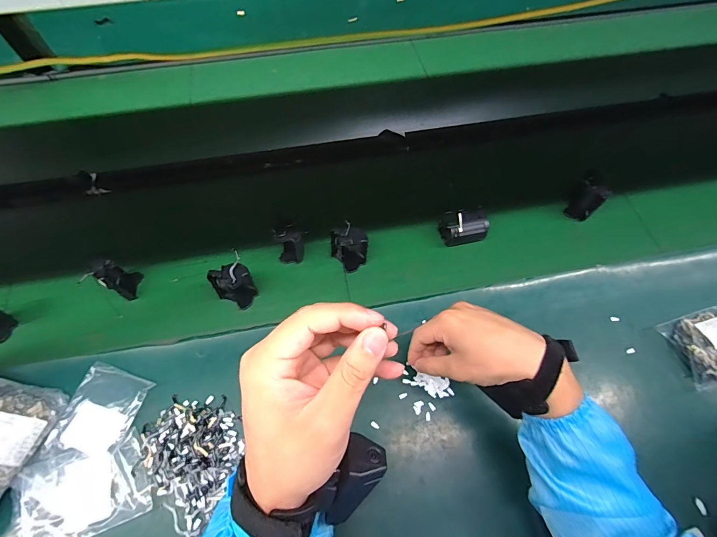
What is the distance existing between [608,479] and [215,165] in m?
0.706

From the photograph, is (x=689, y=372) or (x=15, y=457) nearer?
(x=15, y=457)

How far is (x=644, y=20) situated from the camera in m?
1.096

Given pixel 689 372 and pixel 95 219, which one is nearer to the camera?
pixel 689 372

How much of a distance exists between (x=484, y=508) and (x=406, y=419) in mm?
127

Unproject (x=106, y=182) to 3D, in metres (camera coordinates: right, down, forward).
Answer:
(-0.437, -0.148, 0.644)

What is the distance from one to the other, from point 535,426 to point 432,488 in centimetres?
15.6

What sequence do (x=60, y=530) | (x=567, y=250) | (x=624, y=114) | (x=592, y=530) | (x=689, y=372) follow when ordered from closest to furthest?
(x=592, y=530) → (x=60, y=530) → (x=689, y=372) → (x=567, y=250) → (x=624, y=114)

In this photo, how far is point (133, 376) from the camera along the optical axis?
19.11 inches

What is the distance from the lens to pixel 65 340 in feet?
1.734

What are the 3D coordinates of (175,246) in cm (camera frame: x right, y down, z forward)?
(-34.2, -4.1, 69.4)

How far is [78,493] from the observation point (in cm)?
42.9

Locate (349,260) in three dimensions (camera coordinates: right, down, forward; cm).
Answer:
(-1.3, -1.2, 58.0)

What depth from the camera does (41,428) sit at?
44.4cm

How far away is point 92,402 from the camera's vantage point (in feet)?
1.550

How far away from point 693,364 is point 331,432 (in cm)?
53.5

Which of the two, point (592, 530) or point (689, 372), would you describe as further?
point (689, 372)

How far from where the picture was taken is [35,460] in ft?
1.433

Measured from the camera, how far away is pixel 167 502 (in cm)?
42.4

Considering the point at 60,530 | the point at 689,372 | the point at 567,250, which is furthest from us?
the point at 567,250

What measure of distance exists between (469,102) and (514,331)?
0.597m

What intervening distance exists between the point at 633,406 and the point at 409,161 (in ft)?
1.705

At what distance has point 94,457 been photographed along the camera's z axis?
17.49 inches
